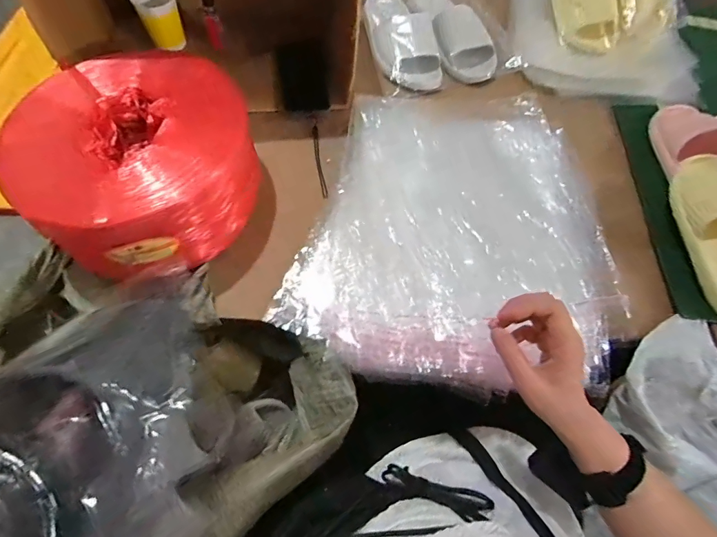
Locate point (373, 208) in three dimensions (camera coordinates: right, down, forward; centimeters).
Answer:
(2.2, -8.2, 55.7)

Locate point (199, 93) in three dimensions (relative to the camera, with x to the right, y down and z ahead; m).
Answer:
(-0.198, -0.219, 0.521)

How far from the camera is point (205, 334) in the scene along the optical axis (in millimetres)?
625

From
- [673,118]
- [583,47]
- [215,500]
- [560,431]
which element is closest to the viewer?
[560,431]

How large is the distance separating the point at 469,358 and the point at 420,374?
0.06 meters

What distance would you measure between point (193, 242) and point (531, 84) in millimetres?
707

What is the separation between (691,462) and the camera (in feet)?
1.68

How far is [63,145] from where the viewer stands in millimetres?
468

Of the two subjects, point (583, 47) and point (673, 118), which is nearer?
point (673, 118)

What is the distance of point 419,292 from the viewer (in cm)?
49.8

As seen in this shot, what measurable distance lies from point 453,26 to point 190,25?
0.51 meters

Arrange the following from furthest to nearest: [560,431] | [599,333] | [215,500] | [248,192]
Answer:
[248,192] → [599,333] → [215,500] → [560,431]

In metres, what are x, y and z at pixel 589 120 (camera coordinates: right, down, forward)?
(0.466, -0.299, 0.789)

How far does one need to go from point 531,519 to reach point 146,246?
1.770 feet

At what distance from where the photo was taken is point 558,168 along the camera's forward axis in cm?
61.9

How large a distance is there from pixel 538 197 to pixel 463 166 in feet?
0.40

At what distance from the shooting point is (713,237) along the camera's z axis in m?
0.62

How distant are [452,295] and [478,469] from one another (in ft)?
0.74

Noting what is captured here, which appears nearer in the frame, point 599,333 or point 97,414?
point 97,414

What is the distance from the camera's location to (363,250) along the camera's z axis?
0.52 metres

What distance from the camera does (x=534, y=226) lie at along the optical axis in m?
0.56

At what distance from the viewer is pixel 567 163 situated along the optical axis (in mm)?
637

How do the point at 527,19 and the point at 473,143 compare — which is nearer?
the point at 473,143
